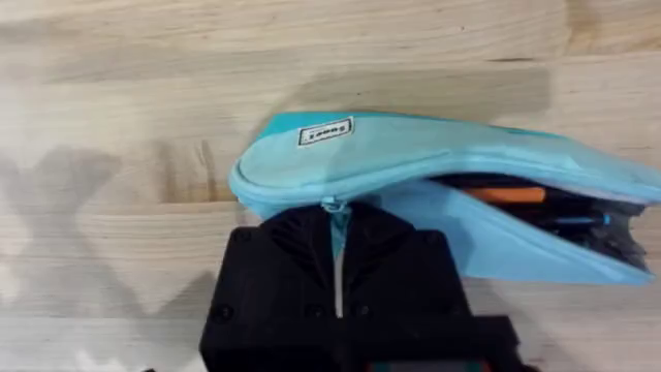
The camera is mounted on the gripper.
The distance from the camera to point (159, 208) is 0.282 m.
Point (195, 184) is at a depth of 0.277 m.
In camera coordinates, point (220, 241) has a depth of 0.281 m.
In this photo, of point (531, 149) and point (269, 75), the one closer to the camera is point (531, 149).
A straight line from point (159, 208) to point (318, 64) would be 0.158 m long.
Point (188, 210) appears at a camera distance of 0.280 m.
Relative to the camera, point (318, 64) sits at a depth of 0.259 m.
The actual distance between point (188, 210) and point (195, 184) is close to 0.020 m.
